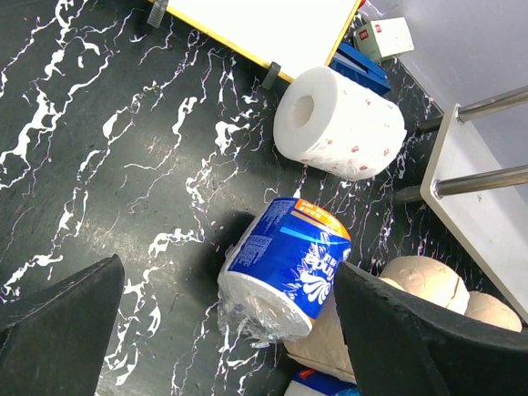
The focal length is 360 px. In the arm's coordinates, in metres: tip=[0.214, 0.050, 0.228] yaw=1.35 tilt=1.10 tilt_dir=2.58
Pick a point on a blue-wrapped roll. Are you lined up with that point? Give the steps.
Blue-wrapped roll: at (287, 264)
Where the gripper would land, going straight down: (99, 265)
Error right in the image ≈ 0.141 m
Error up in the image ≈ 0.002 m
Image right, in the arm's axes = (cos(yaw), sin(yaw)) = (cos(1.35), sin(1.35)) = (0.219, 0.976)
Image up, in the arm's axes = (-sin(yaw), cos(yaw)) = (-0.976, 0.219)
Move = error right · image right + error up · image up = 0.141 · (0.219, 0.976) + 0.002 · (-0.976, 0.219) = (0.029, 0.138) m
Goal = tip + move = (0.214, 0.050) + (0.029, 0.138) = (0.243, 0.188) m
Distance to move = √(0.029² + 0.138²) = 0.141 m
Lined up (within 0.02 m)? 0.141 ≥ 0.02, so no
